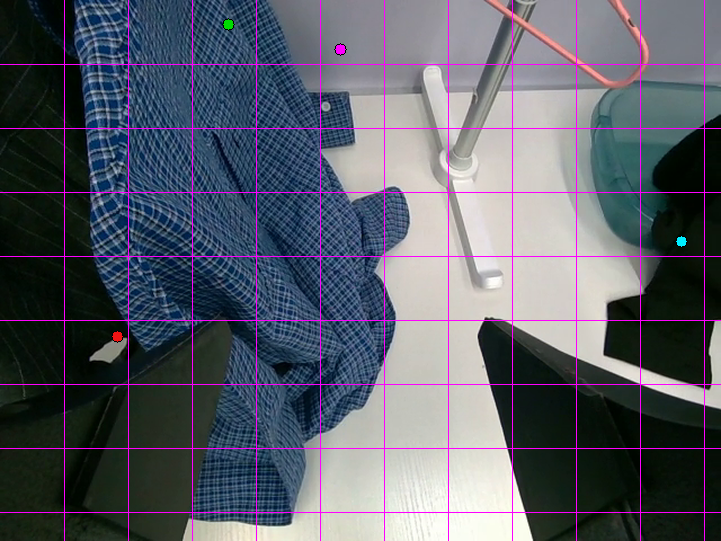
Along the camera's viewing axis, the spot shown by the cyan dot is 19.2 in out.
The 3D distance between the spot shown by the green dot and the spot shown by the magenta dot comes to 12.4 in.
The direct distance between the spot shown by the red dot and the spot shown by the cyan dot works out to 22.5 in.
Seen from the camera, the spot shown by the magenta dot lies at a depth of 24.7 in.
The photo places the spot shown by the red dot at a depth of 12.7 in.
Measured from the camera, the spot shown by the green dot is 13.8 in away.
